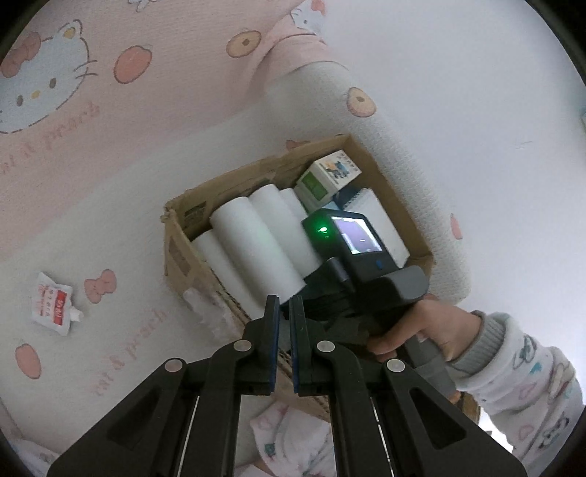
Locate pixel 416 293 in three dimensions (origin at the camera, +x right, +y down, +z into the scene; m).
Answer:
(0.095, 0.037, 0.144)

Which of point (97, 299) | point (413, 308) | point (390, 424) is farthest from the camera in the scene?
point (97, 299)

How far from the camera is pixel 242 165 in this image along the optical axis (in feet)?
1.306

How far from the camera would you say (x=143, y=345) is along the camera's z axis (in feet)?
0.754

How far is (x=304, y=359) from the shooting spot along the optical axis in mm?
71

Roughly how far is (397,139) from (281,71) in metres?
0.230

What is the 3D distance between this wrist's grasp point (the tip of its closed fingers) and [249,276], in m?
0.075

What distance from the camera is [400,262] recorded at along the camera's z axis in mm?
317

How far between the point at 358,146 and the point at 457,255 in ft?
0.791

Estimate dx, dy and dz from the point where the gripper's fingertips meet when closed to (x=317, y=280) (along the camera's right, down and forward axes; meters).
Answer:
(0.026, -0.004, 0.053)

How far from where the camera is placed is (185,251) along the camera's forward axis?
0.504ft

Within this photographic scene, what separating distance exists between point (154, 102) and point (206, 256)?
30.3 centimetres

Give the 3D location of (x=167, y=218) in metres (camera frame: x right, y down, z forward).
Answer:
(-0.087, -0.018, 0.148)

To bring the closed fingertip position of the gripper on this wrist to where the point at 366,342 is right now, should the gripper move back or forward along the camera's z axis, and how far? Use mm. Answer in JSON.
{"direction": "forward", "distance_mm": 26}

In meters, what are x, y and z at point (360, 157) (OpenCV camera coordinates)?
(0.113, -0.130, 0.316)

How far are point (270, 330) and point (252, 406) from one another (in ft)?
0.899

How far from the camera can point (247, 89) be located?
0.360 meters

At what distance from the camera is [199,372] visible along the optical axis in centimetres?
6.3

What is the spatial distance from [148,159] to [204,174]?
107mm

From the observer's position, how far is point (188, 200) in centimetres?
15.8

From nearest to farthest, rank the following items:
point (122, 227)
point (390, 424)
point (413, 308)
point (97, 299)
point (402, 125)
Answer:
1. point (390, 424)
2. point (413, 308)
3. point (97, 299)
4. point (122, 227)
5. point (402, 125)

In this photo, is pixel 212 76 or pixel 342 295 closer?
pixel 342 295

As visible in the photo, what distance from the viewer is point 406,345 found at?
15.4 centimetres

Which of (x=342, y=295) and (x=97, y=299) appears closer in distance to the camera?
(x=342, y=295)

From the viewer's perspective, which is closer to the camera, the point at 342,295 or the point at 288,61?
the point at 342,295

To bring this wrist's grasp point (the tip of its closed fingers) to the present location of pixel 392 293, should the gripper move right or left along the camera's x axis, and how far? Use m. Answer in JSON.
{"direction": "right", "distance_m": 0.074}

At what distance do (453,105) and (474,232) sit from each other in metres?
0.254
